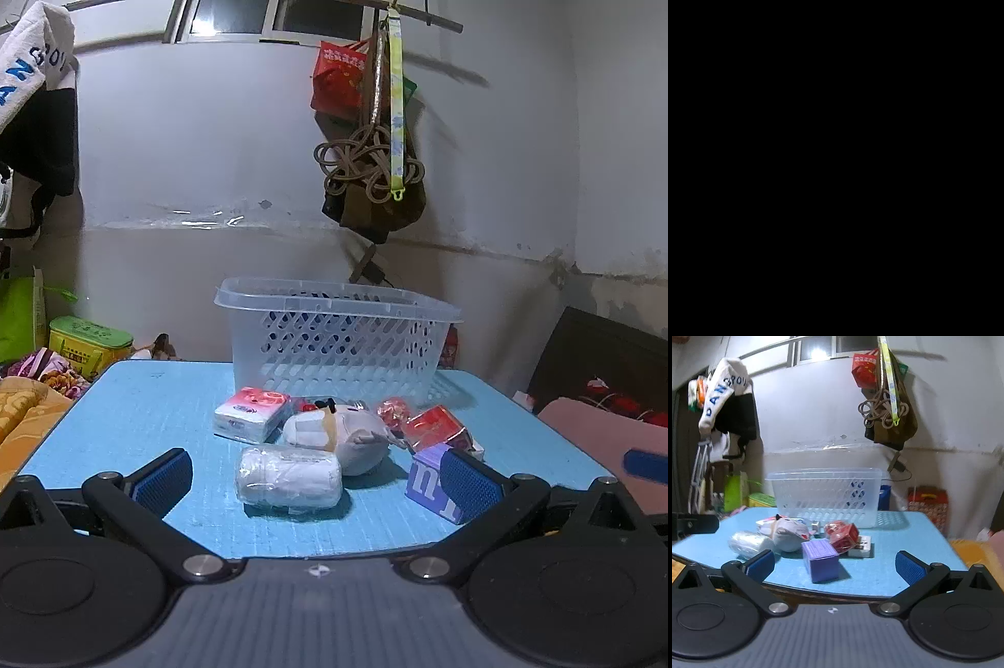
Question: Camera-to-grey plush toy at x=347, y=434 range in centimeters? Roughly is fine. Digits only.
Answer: 28

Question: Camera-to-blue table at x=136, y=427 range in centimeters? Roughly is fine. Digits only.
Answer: 33

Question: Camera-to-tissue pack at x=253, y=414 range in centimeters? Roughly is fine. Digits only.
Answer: 34

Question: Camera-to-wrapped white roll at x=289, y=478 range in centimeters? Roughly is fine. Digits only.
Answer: 24

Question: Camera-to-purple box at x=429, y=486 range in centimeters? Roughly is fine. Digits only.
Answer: 27

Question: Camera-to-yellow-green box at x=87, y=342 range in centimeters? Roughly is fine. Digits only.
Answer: 96

